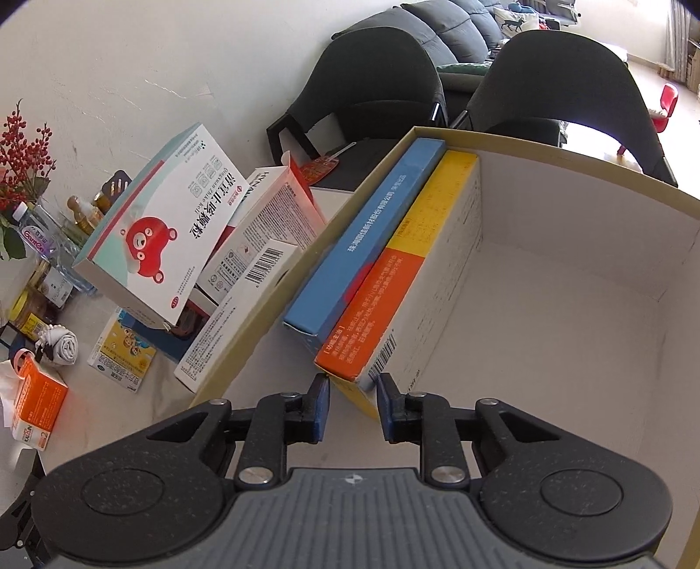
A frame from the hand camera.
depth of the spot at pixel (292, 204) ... 281 millimeters.
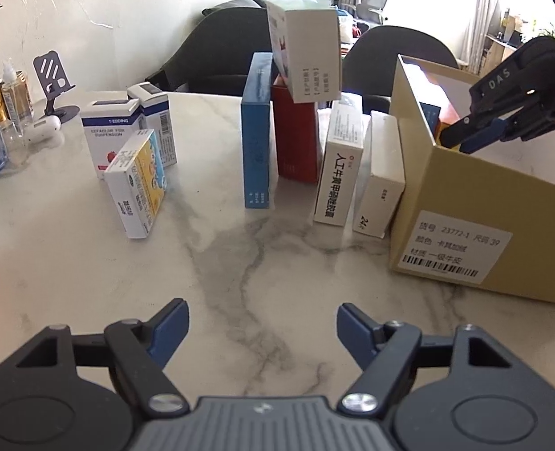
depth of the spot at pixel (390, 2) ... 3521 millimeters.
